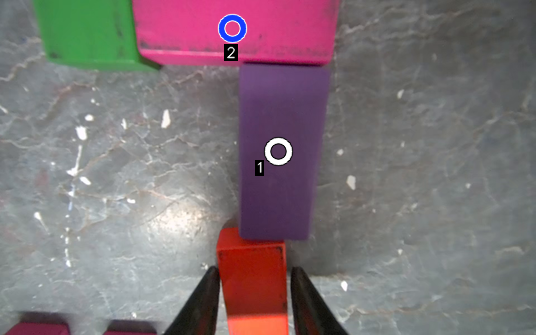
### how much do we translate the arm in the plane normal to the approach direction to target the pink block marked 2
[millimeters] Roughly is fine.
left: 8 mm / up: 97 mm

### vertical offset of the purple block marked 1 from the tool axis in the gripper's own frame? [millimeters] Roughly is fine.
up: 63 mm

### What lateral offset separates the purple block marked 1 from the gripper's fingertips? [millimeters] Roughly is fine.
right: 6 mm

